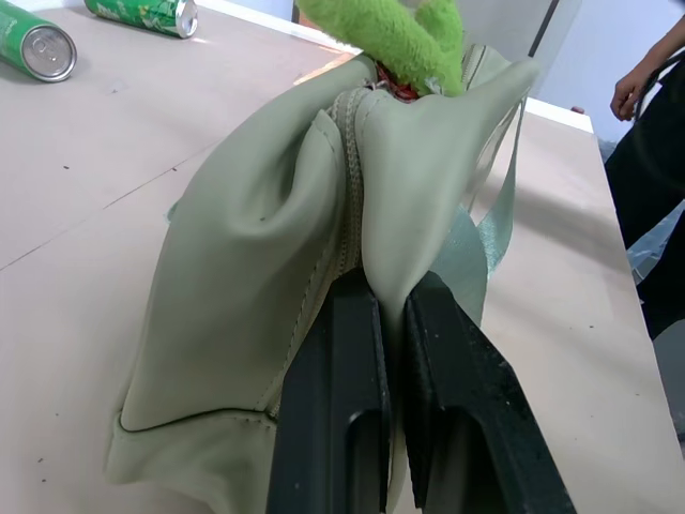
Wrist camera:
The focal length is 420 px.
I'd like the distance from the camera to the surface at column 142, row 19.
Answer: It's about 56.1 centimeters away.
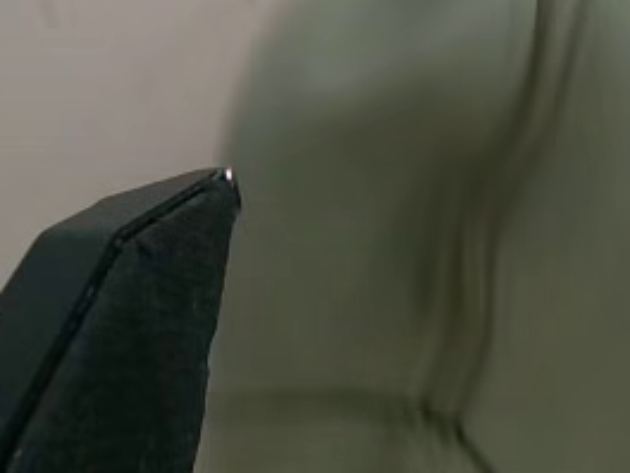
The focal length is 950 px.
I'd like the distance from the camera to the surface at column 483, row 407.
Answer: It's about 15.6 centimeters away.
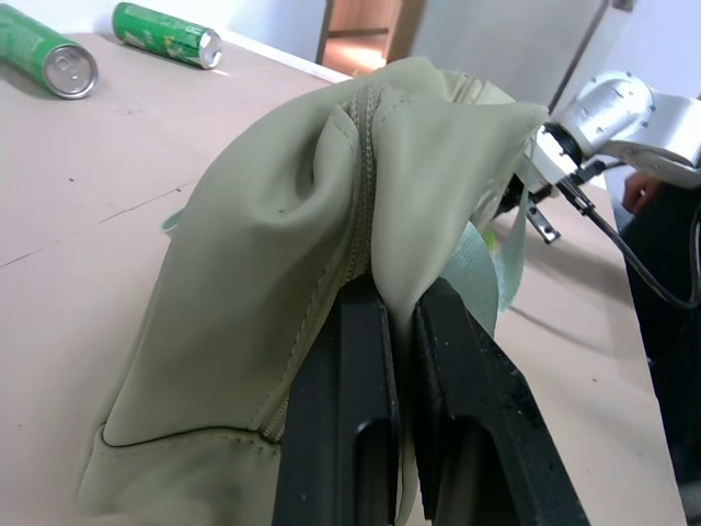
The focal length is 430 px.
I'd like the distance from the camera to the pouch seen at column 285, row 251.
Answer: It's about 8.7 centimeters away.
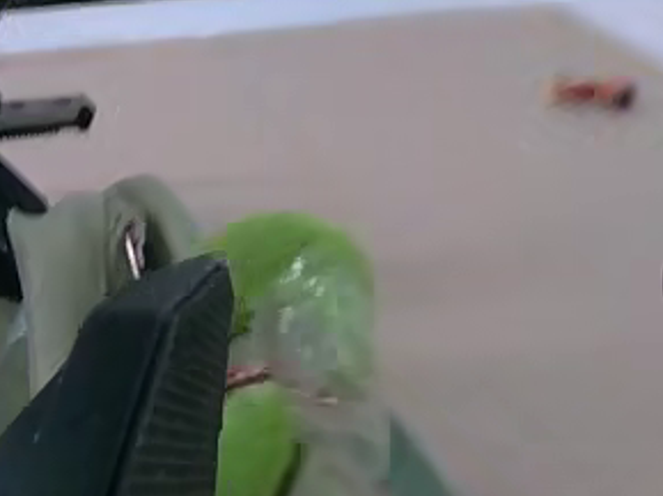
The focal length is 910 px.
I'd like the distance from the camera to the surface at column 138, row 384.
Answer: It's about 7.1 centimeters away.
